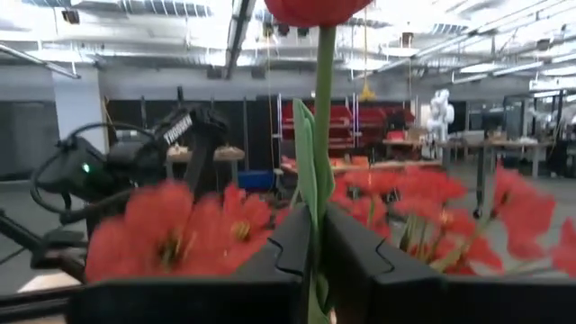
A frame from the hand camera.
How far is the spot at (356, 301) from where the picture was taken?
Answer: 0.07 m
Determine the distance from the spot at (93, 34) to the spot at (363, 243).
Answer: 4.97 m
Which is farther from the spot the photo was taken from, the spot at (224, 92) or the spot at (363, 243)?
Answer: the spot at (224, 92)
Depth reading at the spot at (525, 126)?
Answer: 4.37 m
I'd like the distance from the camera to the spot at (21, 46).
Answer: 3.88 m
